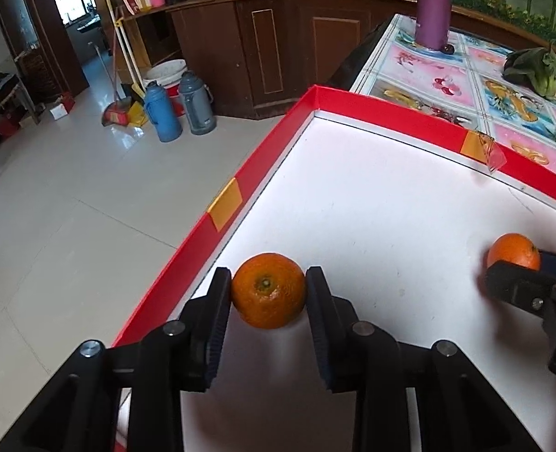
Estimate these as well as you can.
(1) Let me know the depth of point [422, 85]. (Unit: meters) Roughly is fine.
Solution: 0.3
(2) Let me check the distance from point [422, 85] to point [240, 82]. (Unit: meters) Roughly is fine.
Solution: 1.2
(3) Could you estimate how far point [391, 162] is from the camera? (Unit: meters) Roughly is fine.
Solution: 0.2
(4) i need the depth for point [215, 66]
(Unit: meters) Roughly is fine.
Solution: 1.3
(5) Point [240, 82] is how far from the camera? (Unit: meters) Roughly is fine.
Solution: 1.3
